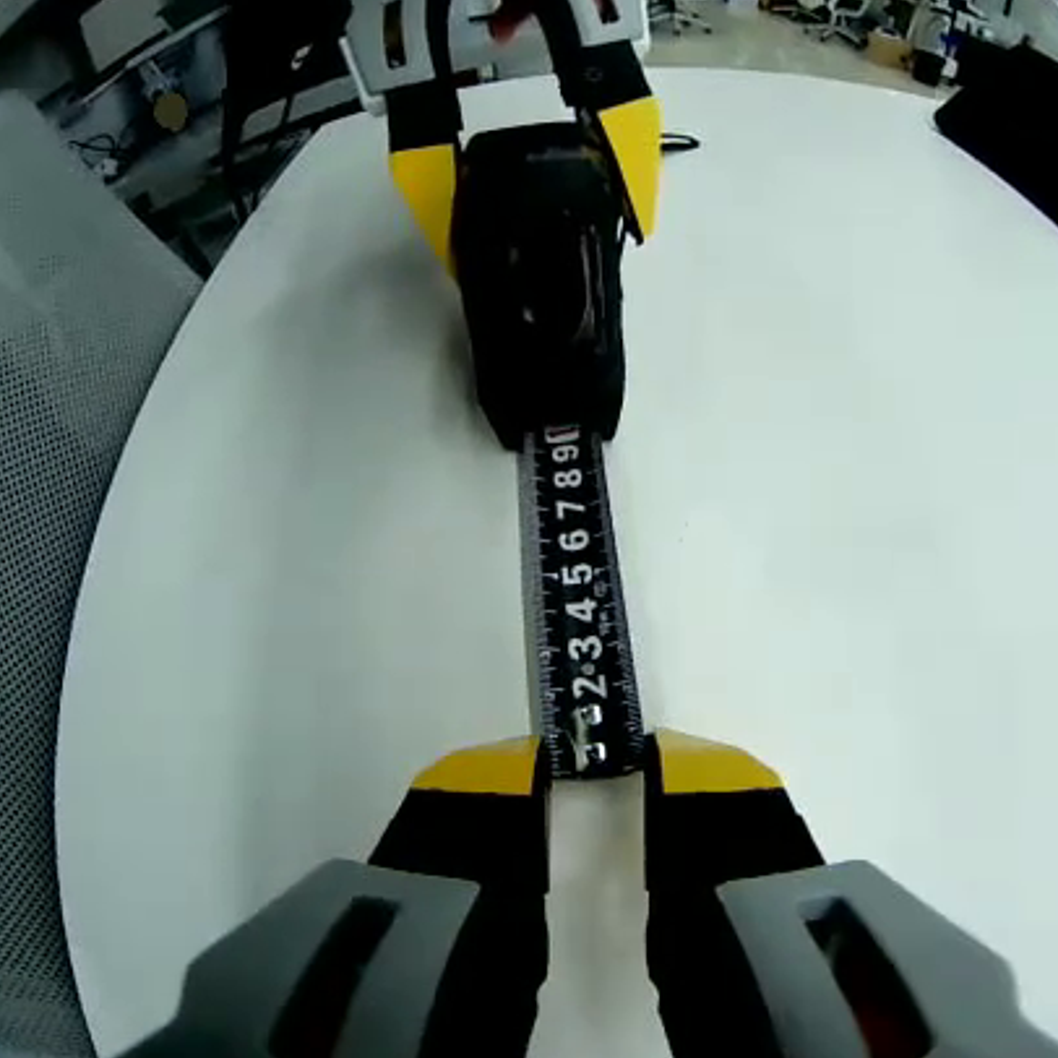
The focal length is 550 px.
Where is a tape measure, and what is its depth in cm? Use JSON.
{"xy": [574, 587], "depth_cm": 13.9}
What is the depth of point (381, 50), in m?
0.126
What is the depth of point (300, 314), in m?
0.233
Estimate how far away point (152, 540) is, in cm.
16.9
